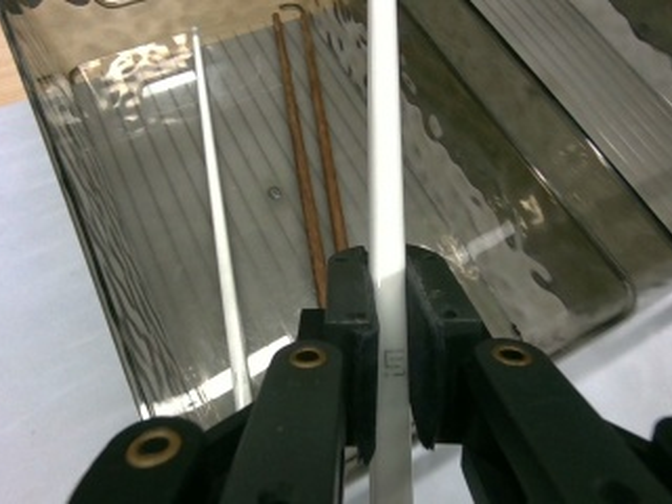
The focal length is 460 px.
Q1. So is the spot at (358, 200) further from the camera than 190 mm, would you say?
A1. yes

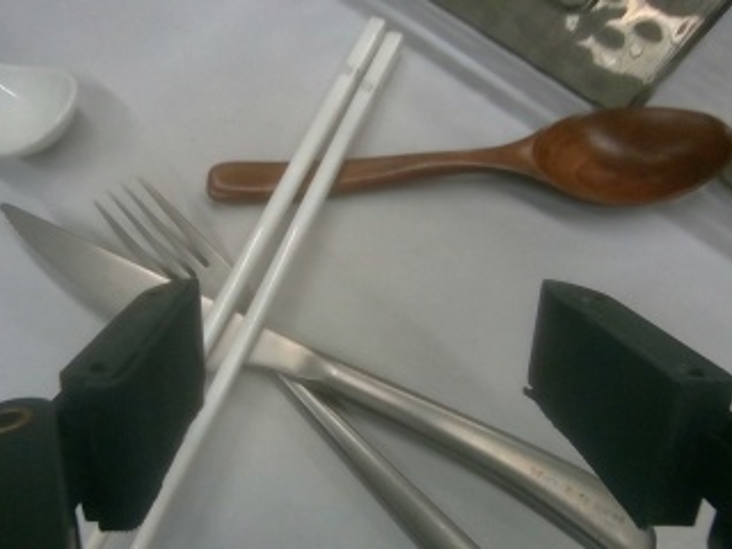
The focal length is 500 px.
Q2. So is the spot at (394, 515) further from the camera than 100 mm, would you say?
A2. yes

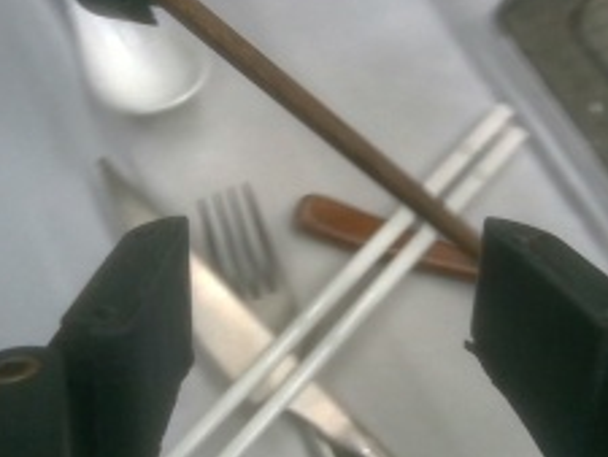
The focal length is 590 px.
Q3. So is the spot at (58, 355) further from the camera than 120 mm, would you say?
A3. no

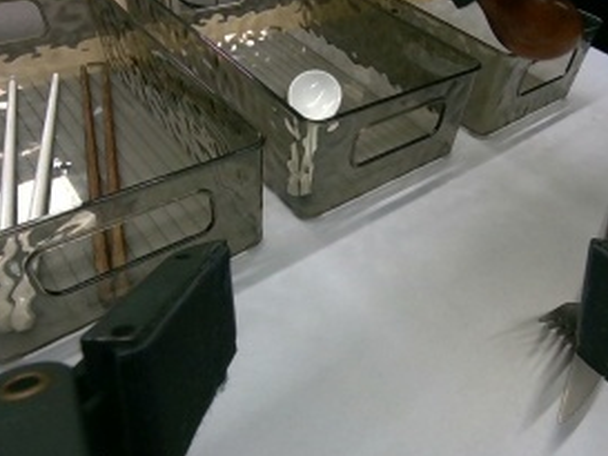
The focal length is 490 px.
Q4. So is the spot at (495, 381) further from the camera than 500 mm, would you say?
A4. no

